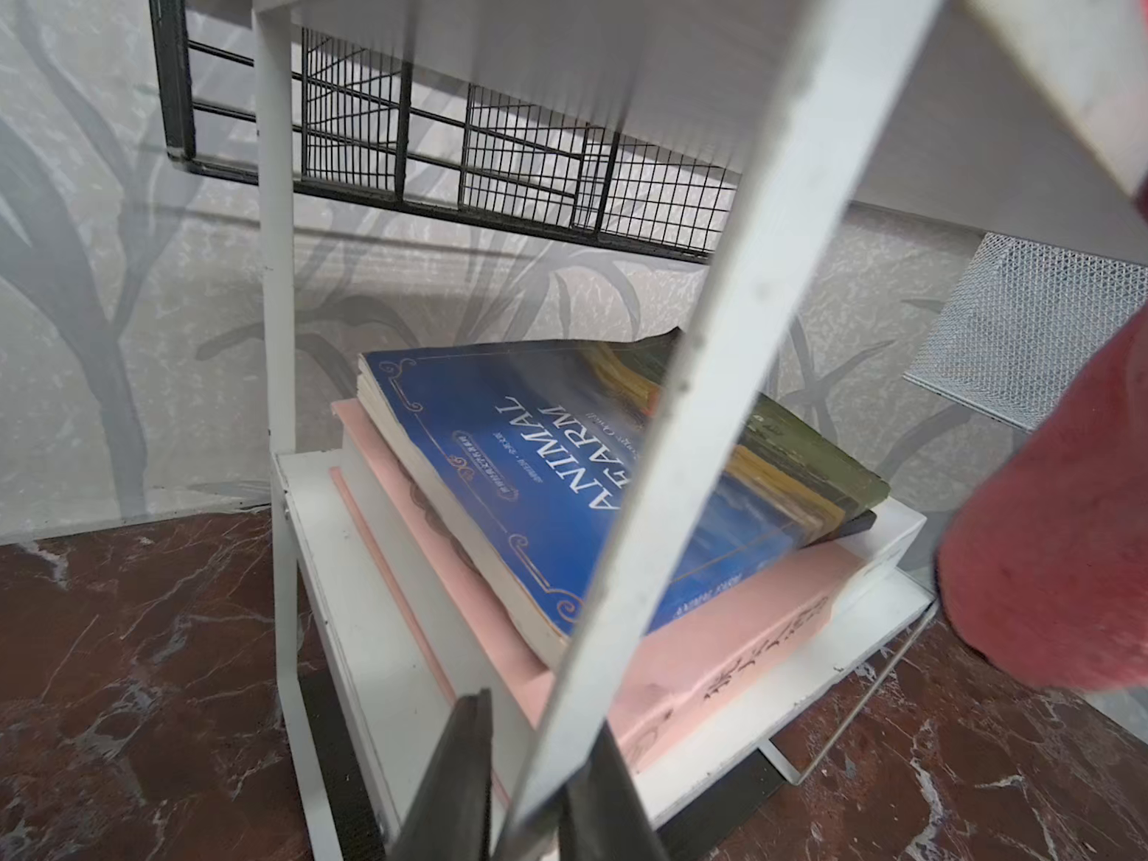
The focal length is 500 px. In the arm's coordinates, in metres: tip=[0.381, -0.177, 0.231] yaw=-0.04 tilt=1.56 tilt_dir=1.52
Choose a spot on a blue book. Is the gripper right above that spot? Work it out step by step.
Blue book: at (509, 425)
Spot straight below the gripper: below the picture
Error right in the picture: about -0.005 m
Error up in the picture: about 0.111 m
Picture right, in the arm's axes = (cos(yaw), sin(yaw)) = (cos(-0.04), sin(-0.04)) = (0.999, -0.040)
Picture up, in the arm's axes = (-sin(yaw), cos(yaw)) = (0.040, 0.999)
Move = error right * picture right + error up * picture up = -0.005 * (0.999, -0.040) + 0.111 * (0.040, 0.999) = (-0.001, 0.111) m
Goal = tip + move = (0.381, -0.177) + (-0.001, 0.111) = (0.380, -0.066) m
Distance to move = sqrt((-0.001)^2 + 0.111^2) = 0.111 m
Lined up (within 0.02 m)? 0.111 >= 0.02, so no
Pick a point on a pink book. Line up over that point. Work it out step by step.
Pink book: at (696, 665)
Spot straight below the gripper: below the picture
Error right in the picture: about 0.058 m
Error up in the picture: about 0.039 m
Picture right, in the arm's axes = (cos(yaw), sin(yaw)) = (cos(-0.04), sin(-0.04)) = (0.999, -0.040)
Picture up, in the arm's axes = (-sin(yaw), cos(yaw)) = (0.040, 0.999)
Move = error right * picture right + error up * picture up = 0.058 * (0.999, -0.040) + 0.039 * (0.040, 0.999) = (0.060, 0.037) m
Goal = tip + move = (0.381, -0.177) + (0.060, 0.037) = (0.441, -0.140) m
Distance to move = sqrt(0.060^2 + 0.037^2) = 0.070 m
Already lined up (within 0.02 m)? 0.070 >= 0.02, so no
